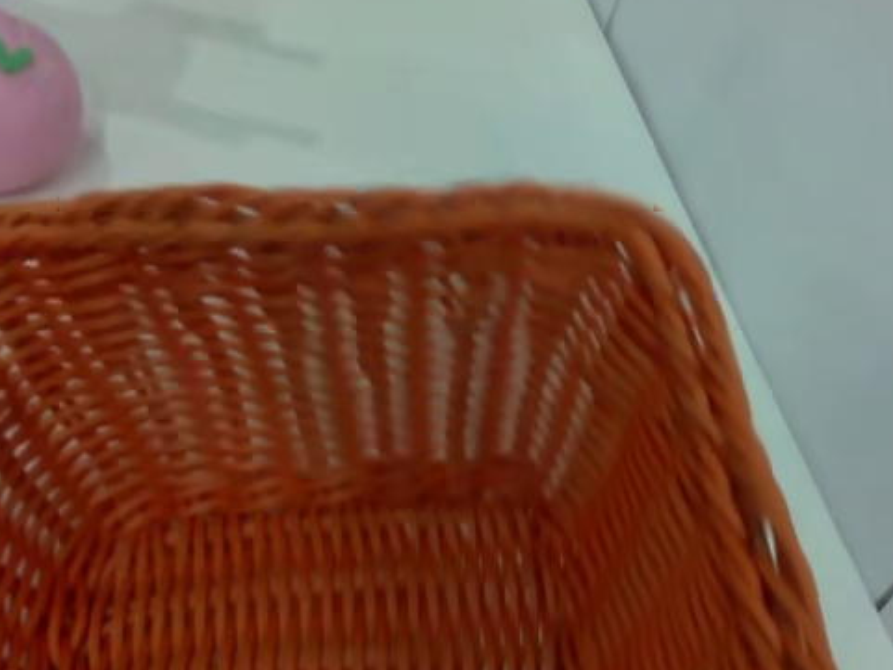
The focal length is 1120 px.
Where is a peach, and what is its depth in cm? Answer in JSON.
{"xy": [6, 95], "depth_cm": 39.3}
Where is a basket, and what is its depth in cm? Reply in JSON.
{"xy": [351, 589], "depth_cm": 35.0}
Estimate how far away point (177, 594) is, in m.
0.337
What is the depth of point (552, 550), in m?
0.373
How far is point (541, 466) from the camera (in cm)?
37.2
